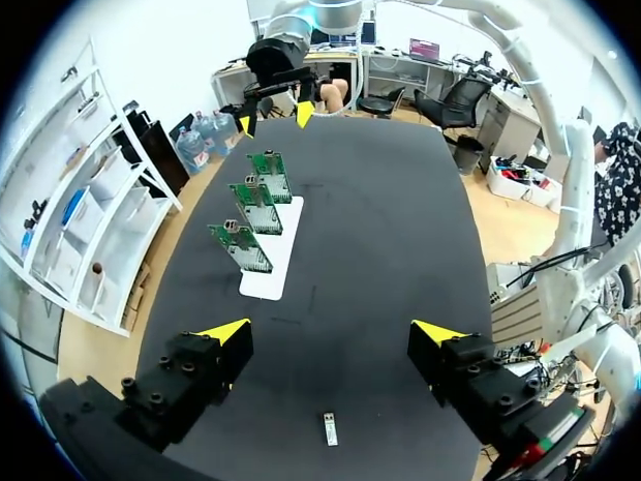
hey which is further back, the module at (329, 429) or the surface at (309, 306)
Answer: the surface at (309, 306)
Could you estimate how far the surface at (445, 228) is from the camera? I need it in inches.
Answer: 15.8in
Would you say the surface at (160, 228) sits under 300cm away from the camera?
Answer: yes
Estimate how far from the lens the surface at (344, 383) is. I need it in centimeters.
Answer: 27.1cm
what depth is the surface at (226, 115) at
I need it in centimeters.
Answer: 167.8cm
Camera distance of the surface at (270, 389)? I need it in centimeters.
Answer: 27.2cm
